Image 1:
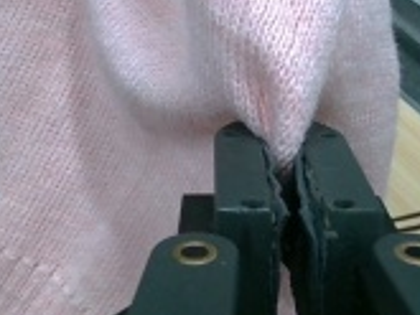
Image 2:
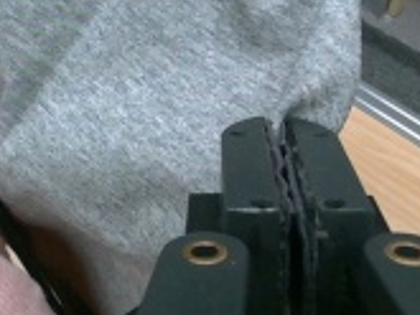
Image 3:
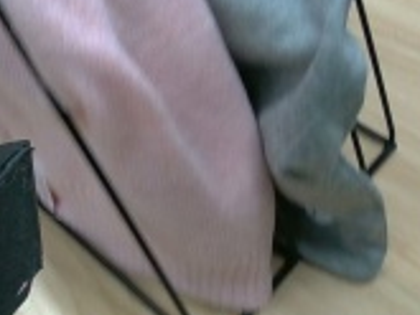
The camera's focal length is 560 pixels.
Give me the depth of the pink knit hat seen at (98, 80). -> 15.2 cm.
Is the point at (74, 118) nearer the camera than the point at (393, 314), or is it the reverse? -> The point at (74, 118).
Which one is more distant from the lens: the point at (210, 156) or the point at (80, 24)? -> The point at (210, 156).
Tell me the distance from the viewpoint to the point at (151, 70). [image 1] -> 12.4 cm.
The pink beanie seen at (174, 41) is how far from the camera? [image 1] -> 11.6 cm.
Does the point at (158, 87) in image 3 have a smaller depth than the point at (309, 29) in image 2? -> No.
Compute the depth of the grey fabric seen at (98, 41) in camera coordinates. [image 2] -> 13.9 cm.
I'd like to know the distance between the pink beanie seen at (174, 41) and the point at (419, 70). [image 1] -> 154.1 cm.
